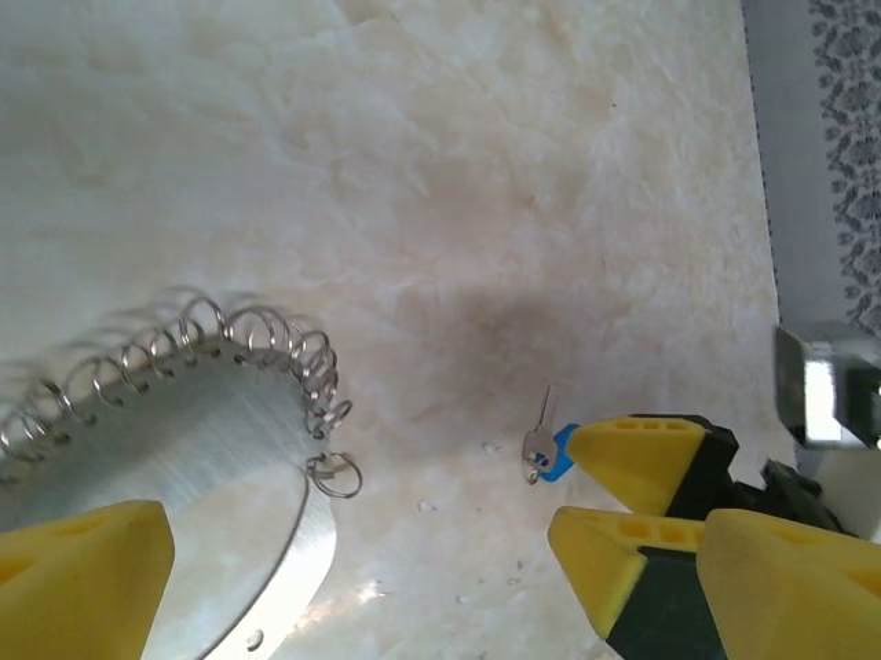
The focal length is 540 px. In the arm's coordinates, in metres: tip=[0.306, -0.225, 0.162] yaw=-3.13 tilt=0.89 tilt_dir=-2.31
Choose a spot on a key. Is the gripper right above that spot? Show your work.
Key: pixel (541, 447)
Spot straight below the gripper: (190, 467)
Gap right in the image ≈ 0.197 m
Gap up in the image ≈ 0.001 m
Image right, in the arm's axes = (cos(yaw), sin(yaw)) = (cos(-3.13), sin(-3.13)) = (-1.000, -0.012)
Image up, in the arm's axes = (-sin(yaw), cos(yaw)) = (0.012, -1.000)
Move = gap right × image right + gap up × image up = 0.197 × (-1.000, -0.012) + 0.001 × (0.012, -1.000) = (-0.197, -0.003) m
New position = tip + move = (0.306, -0.225) + (-0.197, -0.003) = (0.109, -0.228) m
Distance to move = √((-0.197)² + (-0.003)²) = 0.197 m
Lined up (within 0.02 m)? 0.197 ≥ 0.02, so no
